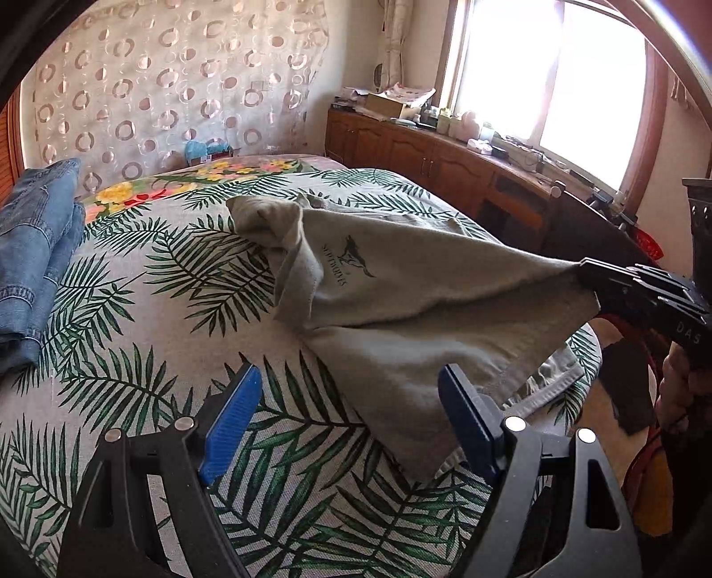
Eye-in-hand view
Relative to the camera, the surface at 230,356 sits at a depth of fifteen centimetres.
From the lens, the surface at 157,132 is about one hundred twenty-four centimetres away.
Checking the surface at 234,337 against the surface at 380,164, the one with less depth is the surface at 234,337.
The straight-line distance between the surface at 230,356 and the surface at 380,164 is one hundred seventy-three centimetres.
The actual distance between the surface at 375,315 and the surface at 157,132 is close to two hundred centimetres.
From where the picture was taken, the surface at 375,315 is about seventeen centimetres away.
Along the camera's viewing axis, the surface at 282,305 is eighteen centimetres out.
